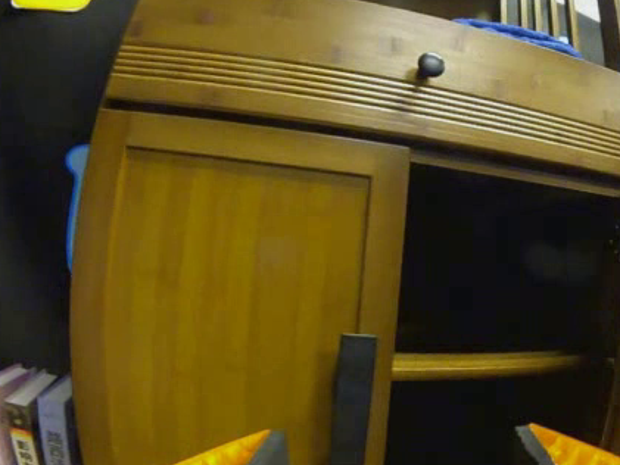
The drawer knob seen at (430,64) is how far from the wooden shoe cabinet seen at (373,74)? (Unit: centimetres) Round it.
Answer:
About 5 cm.
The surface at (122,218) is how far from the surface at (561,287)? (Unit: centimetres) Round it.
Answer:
About 53 cm.
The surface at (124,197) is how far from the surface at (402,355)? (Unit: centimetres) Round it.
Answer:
About 31 cm.
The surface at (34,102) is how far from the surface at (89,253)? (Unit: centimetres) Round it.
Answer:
About 60 cm.
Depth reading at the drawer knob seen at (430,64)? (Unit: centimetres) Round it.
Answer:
About 39 cm.
